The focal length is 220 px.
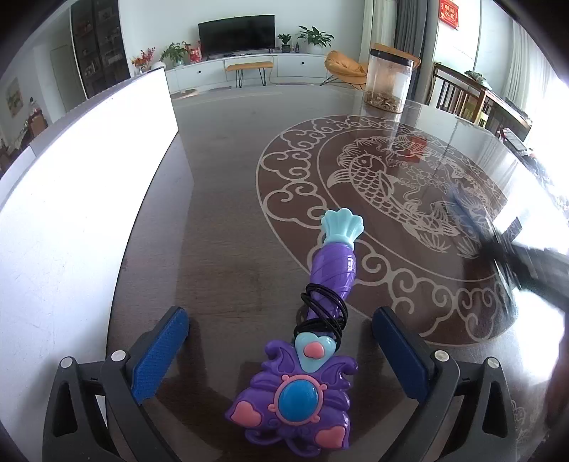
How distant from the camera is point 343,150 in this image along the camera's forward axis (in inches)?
8.37

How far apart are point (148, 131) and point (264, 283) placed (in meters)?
0.189

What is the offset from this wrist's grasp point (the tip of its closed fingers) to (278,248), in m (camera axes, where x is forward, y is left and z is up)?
(0.011, 0.000, 0.034)

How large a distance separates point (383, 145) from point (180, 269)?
0.255m

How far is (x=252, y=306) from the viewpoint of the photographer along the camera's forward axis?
0.391ft

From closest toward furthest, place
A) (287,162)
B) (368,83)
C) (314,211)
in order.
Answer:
(314,211)
(287,162)
(368,83)

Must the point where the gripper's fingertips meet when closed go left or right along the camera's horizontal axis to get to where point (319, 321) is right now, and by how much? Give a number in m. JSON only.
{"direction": "right", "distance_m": 0.018}

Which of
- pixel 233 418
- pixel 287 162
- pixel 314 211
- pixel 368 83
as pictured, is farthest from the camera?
pixel 368 83

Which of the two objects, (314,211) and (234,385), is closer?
(234,385)

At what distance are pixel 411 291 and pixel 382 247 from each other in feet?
0.123

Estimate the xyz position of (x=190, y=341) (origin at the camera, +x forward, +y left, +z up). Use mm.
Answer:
(106, 49, -52)

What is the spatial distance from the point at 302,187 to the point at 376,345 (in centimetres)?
13.1

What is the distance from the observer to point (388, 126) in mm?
266

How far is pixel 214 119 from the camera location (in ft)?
0.881

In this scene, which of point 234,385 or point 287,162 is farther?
point 287,162

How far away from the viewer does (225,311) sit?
4.62 inches

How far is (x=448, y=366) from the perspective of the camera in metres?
0.052

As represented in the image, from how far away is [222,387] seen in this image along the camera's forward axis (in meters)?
0.093

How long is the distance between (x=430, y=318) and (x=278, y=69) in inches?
109.75

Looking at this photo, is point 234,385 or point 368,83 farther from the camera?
point 368,83

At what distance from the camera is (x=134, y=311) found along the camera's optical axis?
0.114 metres

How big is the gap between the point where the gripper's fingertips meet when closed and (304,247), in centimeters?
4.0

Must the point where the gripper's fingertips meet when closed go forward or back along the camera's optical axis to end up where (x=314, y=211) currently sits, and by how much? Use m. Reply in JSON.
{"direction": "forward", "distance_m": 0.029}

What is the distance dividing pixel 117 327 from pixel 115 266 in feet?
0.144

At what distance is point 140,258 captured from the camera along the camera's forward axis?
0.450ft

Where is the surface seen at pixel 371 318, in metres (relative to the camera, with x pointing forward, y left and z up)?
(0.113, -0.053, -0.041)

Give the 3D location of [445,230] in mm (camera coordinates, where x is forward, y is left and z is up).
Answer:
(151, -145, 15)
